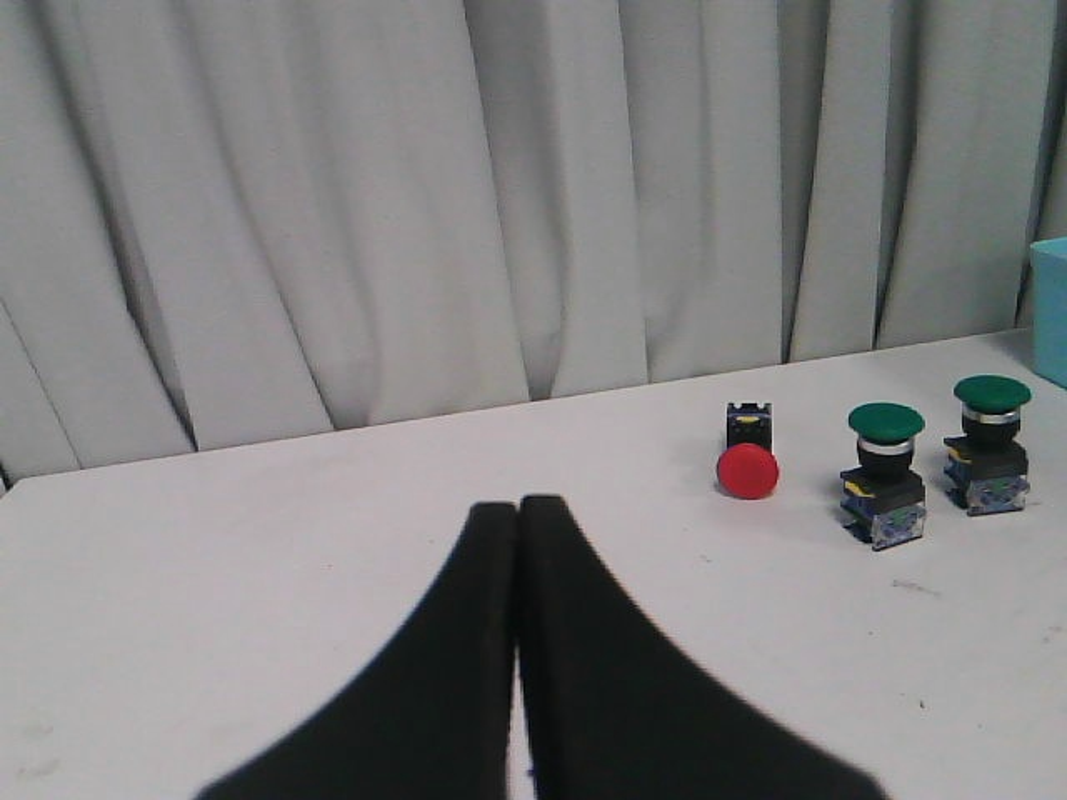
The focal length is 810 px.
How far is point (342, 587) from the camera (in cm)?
48.5
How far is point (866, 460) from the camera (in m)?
0.45
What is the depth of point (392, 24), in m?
0.56
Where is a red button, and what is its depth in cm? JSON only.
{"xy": [746, 467], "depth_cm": 51.6}
